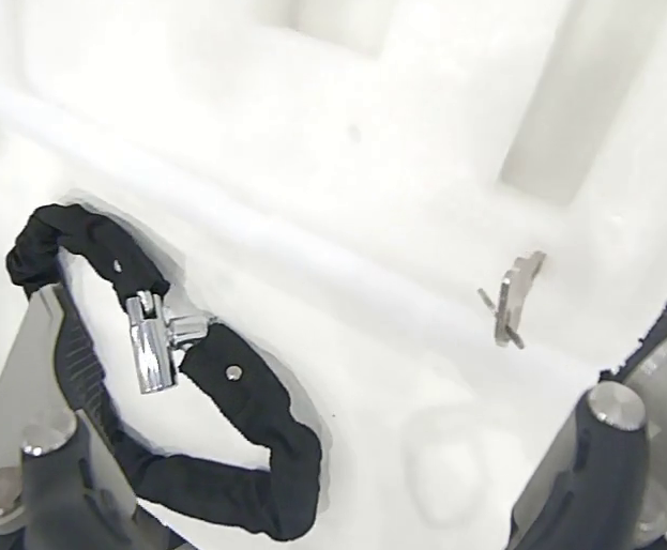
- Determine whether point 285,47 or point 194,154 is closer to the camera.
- Point 285,47.
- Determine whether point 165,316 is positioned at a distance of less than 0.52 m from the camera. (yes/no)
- Yes.
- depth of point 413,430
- About 0.251 m.
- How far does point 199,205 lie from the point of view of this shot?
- About 0.207 m.
